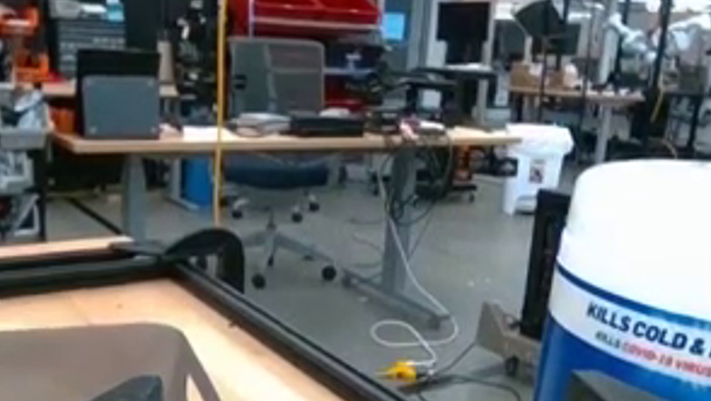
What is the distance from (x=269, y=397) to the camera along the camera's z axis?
53.8cm

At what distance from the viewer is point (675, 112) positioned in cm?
488.5

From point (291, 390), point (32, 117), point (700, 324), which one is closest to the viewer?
point (700, 324)

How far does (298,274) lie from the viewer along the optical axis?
11.218 feet

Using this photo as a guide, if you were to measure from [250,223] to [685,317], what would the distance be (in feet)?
12.370

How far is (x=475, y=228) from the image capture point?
4360mm

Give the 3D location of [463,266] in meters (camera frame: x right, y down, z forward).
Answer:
(0.490, 0.315, 3.662)

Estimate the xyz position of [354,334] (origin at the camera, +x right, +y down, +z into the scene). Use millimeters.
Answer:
(-9, 487, 2797)

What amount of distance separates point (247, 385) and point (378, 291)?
260.2 centimetres

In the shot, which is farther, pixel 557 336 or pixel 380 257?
pixel 380 257

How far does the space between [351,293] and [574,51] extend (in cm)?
253.0

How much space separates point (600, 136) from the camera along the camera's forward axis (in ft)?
15.273

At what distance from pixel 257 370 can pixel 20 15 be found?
193.4cm

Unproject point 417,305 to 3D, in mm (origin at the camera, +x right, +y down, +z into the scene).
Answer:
(234, 415, 3055)

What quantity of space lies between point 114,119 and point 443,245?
7.076ft

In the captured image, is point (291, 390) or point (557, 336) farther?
point (291, 390)

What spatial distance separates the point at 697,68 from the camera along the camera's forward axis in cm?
481.5

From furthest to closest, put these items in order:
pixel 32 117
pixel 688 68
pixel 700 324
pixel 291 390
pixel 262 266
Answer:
1. pixel 688 68
2. pixel 262 266
3. pixel 32 117
4. pixel 291 390
5. pixel 700 324

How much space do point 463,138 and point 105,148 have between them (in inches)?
54.02

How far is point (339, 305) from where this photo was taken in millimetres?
3058

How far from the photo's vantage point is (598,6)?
4.897 metres

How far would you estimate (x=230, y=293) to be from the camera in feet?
2.306
